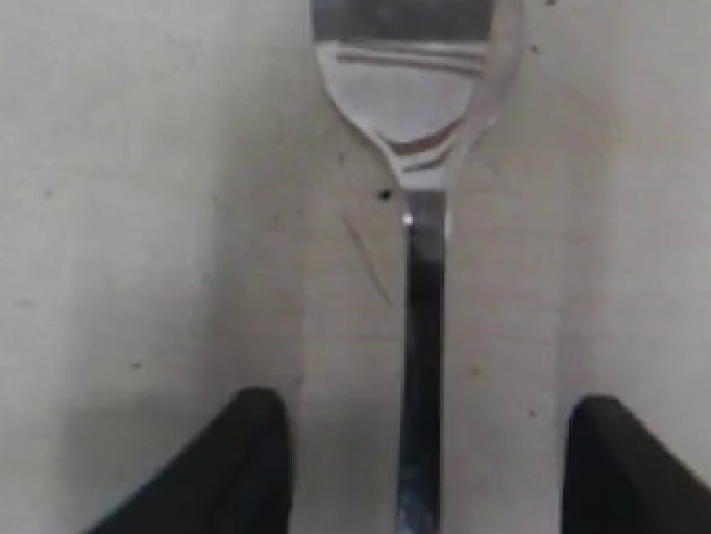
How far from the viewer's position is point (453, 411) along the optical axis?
12.8 cm

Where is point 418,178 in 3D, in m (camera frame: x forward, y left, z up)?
(0.123, -0.008, 0.011)

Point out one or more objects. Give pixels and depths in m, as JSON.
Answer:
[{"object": "fork", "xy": [418, 63], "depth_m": 0.120}]

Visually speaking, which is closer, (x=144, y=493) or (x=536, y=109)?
(x=144, y=493)

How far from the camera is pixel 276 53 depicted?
119 mm

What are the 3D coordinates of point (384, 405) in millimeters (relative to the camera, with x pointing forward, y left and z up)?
(127, -4, -17)

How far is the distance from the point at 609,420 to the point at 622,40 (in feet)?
0.151

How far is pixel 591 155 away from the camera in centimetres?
12.4

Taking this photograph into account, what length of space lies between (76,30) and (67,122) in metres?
0.010

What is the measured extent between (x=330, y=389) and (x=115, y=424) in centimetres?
2.6

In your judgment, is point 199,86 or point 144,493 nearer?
point 144,493

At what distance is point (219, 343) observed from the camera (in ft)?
0.407

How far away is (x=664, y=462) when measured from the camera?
0.099m

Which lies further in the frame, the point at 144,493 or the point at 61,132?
the point at 61,132

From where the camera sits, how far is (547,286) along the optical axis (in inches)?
4.97

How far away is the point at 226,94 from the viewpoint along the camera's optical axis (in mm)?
120

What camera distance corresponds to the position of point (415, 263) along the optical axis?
0.124m

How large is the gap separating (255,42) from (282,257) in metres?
0.025
